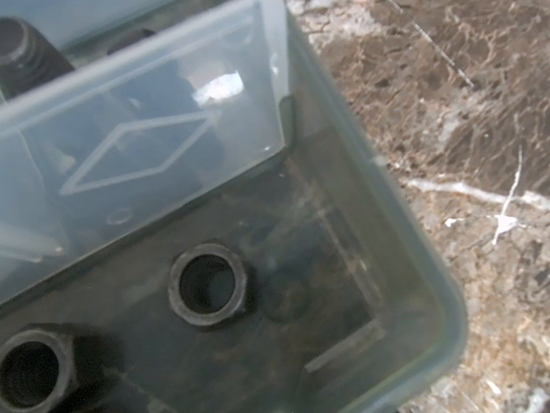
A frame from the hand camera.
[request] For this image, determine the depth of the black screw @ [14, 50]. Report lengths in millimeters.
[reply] 92 mm
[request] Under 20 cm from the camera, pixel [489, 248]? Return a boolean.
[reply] true
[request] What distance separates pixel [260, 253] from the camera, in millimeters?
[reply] 109 mm
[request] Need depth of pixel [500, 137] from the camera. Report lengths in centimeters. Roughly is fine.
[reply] 11 cm
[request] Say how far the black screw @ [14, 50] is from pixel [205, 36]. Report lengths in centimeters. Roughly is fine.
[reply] 5 cm
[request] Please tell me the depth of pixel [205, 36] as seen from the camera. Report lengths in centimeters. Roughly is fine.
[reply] 6 cm
